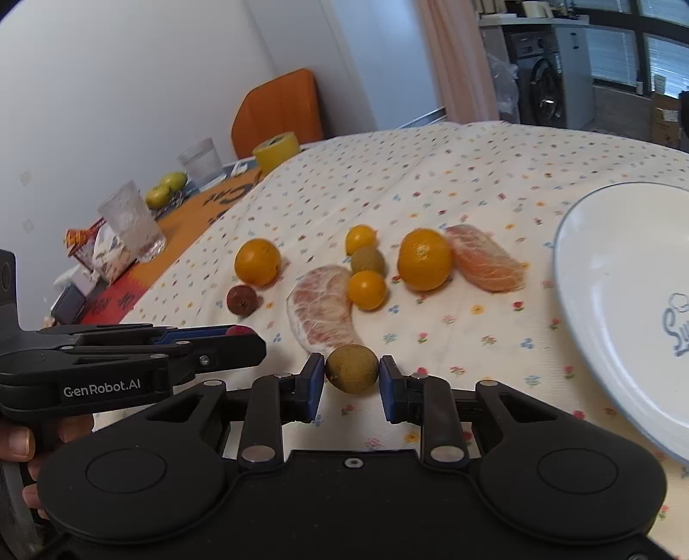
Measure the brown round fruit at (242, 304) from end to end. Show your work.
Actual size ≈ 2.6 cm
Opposite edges: (242, 284), (242, 316)
Apparent size = 316 - 284 = 32 px
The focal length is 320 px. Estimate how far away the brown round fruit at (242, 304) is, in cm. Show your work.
Distance from the camera = focal length × actual size / apparent size = 320 × 2.6 / 32 = 26.0 cm
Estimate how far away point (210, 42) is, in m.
0.91
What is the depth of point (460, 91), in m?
0.97
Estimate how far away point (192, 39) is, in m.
0.87
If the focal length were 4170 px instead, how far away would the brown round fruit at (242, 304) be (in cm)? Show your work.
Distance from the camera = focal length × actual size / apparent size = 4170 × 2.6 / 32 = 338.8 cm
